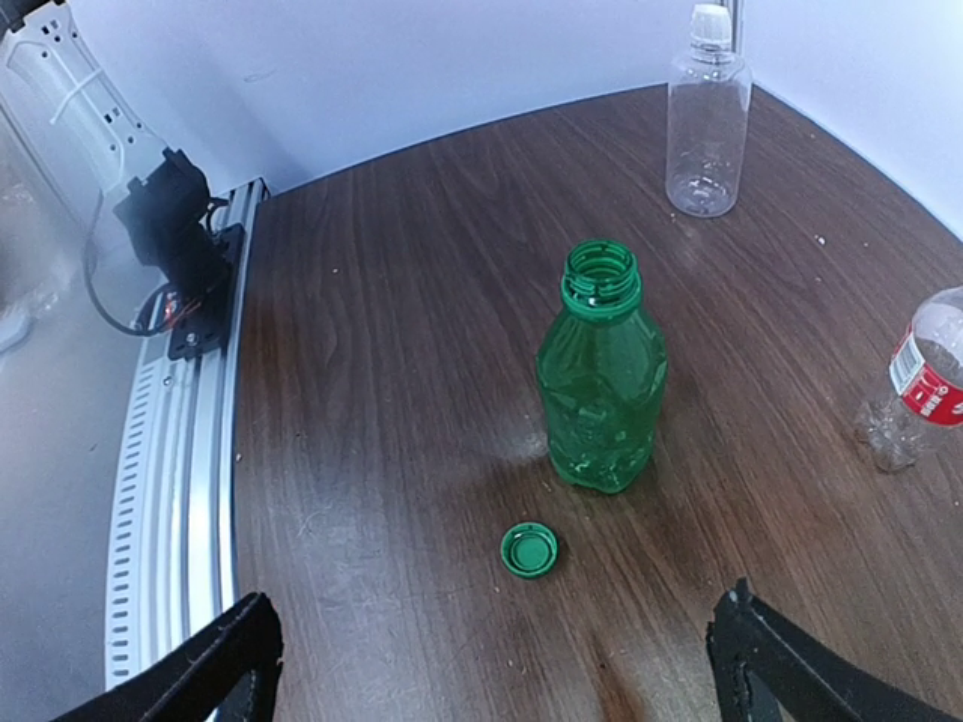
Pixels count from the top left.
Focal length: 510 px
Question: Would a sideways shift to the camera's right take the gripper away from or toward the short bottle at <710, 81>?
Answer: toward

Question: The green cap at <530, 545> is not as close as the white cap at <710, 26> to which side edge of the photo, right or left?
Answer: right

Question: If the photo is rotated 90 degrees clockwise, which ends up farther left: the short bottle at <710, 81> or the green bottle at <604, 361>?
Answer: the green bottle

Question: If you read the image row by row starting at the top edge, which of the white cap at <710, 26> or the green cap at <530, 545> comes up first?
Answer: the white cap

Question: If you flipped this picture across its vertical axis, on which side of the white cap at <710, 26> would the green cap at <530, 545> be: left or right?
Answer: right

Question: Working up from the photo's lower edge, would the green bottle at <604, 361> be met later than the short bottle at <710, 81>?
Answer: no

